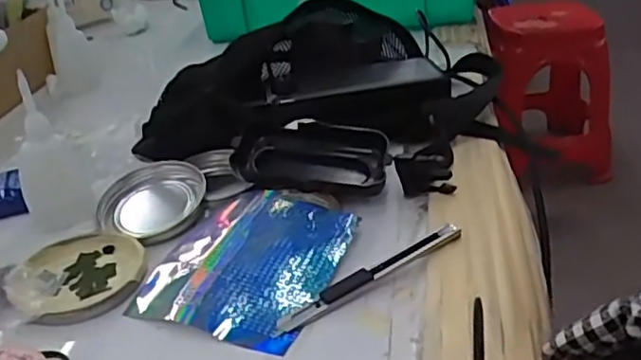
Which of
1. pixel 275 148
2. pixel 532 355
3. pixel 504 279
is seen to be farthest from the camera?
pixel 275 148

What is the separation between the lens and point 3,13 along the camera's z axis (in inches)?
28.57

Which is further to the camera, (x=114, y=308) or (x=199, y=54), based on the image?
(x=199, y=54)

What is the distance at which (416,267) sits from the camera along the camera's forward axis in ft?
1.258

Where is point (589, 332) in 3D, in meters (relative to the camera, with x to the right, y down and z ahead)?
(0.112, 0.063, 0.269)

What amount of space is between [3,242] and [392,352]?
0.977 feet

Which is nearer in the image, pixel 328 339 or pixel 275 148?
pixel 328 339

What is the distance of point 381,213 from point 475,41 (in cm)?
37.8

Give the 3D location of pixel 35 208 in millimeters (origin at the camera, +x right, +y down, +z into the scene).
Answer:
(-205, 21, 465)

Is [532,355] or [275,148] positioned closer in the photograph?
[532,355]

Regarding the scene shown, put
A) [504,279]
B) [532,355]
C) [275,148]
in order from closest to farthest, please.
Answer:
[532,355] < [504,279] < [275,148]

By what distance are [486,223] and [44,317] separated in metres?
0.274

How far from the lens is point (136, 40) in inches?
36.90

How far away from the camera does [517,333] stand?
0.336 m

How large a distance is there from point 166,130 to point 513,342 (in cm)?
30.7

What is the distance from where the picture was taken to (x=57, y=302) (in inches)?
15.02

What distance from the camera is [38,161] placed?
1.485 feet

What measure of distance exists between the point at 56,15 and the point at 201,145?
0.994 ft

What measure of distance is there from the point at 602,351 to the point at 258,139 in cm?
29.2

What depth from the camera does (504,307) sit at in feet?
1.148

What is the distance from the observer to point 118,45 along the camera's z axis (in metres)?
0.943

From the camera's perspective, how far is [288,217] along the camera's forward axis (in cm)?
42.7

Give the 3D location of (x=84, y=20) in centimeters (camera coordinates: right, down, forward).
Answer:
(-37.0, -25.1, 101.5)
